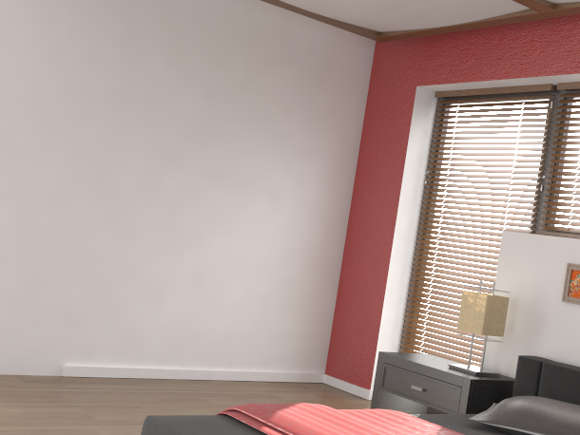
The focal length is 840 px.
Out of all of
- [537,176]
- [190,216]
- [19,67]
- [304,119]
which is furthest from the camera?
[304,119]

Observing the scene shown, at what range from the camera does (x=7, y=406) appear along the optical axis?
13.1 ft

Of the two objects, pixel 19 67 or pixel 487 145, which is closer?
pixel 19 67

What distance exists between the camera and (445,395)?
169 inches

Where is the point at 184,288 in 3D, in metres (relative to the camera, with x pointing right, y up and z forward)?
(-0.65, -0.44, 5.27)

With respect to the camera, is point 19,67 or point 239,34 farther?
point 239,34

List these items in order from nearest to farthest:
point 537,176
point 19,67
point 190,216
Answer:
point 19,67
point 537,176
point 190,216

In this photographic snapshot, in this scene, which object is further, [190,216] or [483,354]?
[190,216]

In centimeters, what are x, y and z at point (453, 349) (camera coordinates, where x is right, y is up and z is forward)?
(102, -82, 522)

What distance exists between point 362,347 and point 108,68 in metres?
2.43

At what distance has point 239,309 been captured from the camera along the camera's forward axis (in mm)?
5505

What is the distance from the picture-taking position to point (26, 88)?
4633 millimetres

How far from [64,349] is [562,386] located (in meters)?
2.73

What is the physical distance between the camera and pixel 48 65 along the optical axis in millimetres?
4695

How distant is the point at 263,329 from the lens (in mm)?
5624

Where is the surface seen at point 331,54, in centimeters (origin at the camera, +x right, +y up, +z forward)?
(28, 112, 578)

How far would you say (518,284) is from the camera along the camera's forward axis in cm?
454

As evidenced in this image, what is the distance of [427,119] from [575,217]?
4.56ft

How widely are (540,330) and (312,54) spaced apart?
2.44 metres

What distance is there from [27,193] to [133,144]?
0.68 meters

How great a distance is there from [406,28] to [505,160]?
102 cm

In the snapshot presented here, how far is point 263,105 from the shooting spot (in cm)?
550

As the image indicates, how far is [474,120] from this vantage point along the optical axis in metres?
5.44
